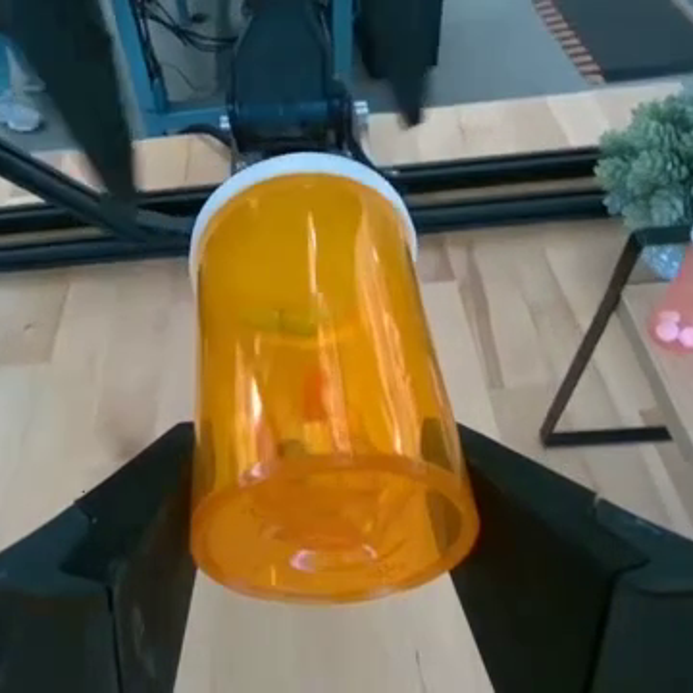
gripper tip distance to the orange bottle near <335, 520> ... 2.5 centimeters
